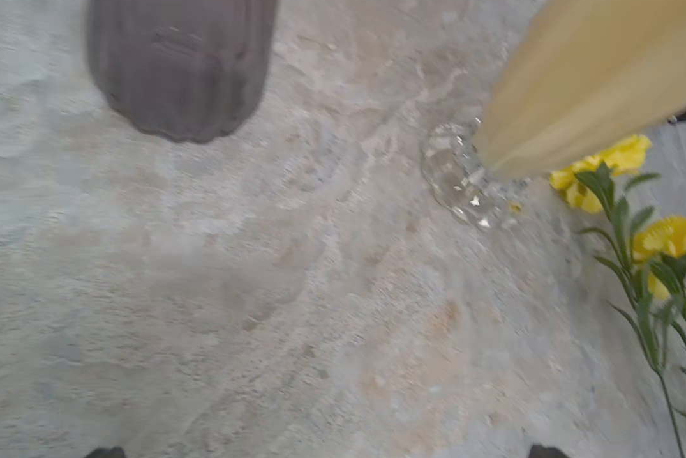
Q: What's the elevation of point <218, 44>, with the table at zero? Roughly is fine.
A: about 69 millimetres
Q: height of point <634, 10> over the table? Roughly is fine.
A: about 154 millimetres
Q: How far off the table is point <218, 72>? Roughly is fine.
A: about 54 millimetres
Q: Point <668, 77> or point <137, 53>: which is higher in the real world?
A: point <668, 77>
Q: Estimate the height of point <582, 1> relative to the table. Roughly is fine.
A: about 141 millimetres
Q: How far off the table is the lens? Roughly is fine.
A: about 216 millimetres
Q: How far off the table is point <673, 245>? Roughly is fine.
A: about 36 millimetres
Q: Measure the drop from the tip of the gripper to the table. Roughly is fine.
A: about 116 millimetres
